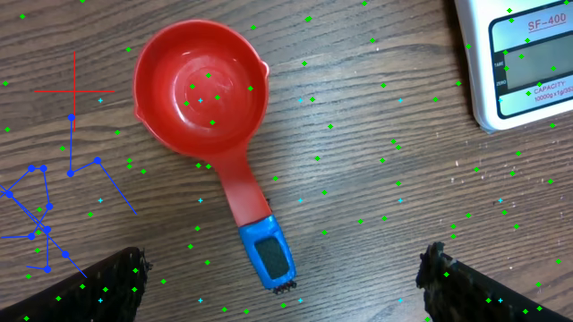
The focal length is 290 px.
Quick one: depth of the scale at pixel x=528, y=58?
0.161 meters.
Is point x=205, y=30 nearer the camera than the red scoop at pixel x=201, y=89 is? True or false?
true
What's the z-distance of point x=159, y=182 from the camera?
Roughly 0.171 meters.
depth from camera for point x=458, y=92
It's 0.179 meters away.
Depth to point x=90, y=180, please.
Maybe 0.168 meters.
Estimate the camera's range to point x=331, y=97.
I'd estimate 0.174 meters.
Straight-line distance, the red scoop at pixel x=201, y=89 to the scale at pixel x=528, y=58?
roughly 0.184 meters
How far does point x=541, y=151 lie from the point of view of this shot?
Depth: 0.186 meters.
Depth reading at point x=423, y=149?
0.180 meters, roughly.
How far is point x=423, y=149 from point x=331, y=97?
The distance is about 0.067 meters.
